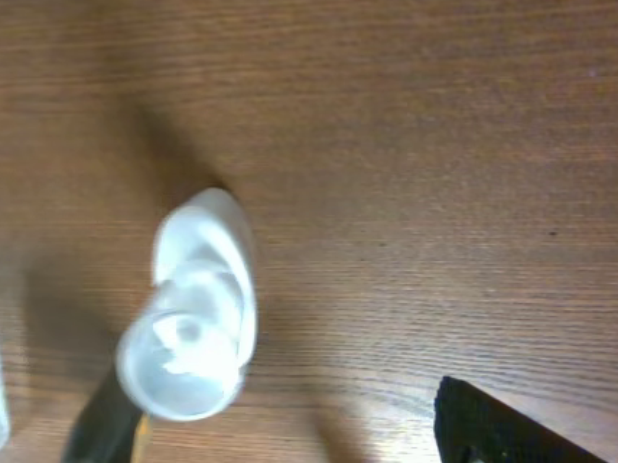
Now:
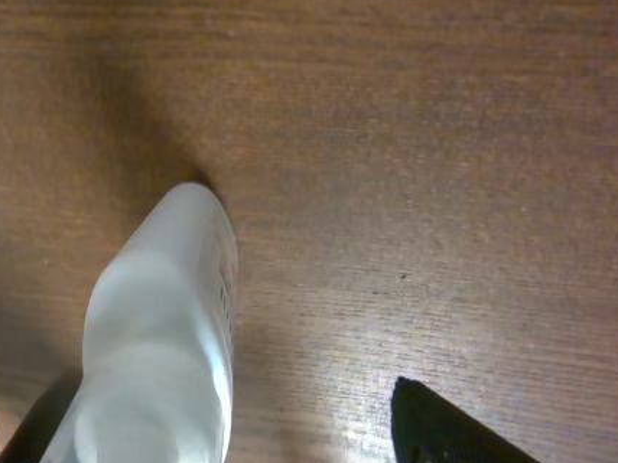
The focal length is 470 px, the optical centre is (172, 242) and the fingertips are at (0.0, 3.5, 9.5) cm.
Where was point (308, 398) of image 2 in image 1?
[322, 354]
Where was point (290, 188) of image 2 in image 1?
[287, 186]
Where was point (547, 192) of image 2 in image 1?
[477, 169]
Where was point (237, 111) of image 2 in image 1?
[241, 134]
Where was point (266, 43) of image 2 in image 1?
[257, 85]
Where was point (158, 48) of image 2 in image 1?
[180, 96]
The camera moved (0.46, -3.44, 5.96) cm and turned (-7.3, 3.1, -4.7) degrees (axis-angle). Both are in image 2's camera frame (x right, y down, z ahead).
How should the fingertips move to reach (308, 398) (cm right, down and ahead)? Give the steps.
Match in image 1: (322, 354)
Lens distortion: small
With the camera's turn undone = (322, 354) rotated by (7.3, -3.1, 4.7) degrees = (284, 301)
Disparity in y = 301 − 398 = -97 px
Pixels from centre = 301 − 242 = 59 px
Depth = (focal length × move down − pixels from centre × move ahead) / disparity = (470 × (-3.44) − 59 × 5.96) / (-97) = (-1616.8 − 351.64) / (-97) = -1968.44 / (-97) = 20.3 cm
Right of the camera = (x − centre x) × depth / focal length = (308 − 172) × 20.3 / 470 = 5.9 cm
Down from the camera = (y − centre y) × depth / focal length = (398 − 242) × 20.3 / 470 = 6.7 cm
From the fingertips = (right, down, depth) − fingertips = (5.9, 6.7, 20.3) − (0.0, 3.5, 9.5) = (5.9, 3.2, 10.8) cm
Is that point where the fingertips would close? no
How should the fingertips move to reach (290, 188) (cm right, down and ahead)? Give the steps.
Match in image 1: (287, 186)
Lens distortion: small
With the camera's turn undone = (287, 186) rotated by (7.3, -3.1, 4.7) degrees = (269, 134)
Disparity in y = 134 − 188 = -54 px
Pixels from centre = 134 − 242 = -108 px
Depth = (focal length × move down − pixels from centre × move ahead) / disparity = (470 × (-3.44) − (-108) × 5.96) / (-54) = (-1616.8 − (-643.68)) / (-54) = -973.12 / (-54) = 18.0 cm
Right of the camera = (x − centre x) × depth / focal length = (290 − 172) × 18.0 / 470 = 4.5 cm
Down from the camera = (y − centre y) × depth / focal length = (188 − 242) × 18.0 / 470 = -2.1 cm
From the fingertips = (right, down, depth) − fingertips = (4.5, -2.1, 18.0) − (0.0, 3.5, 9.5) = (4.5, -5.6, 8.5) cm
Is that point where the fingertips would close? no
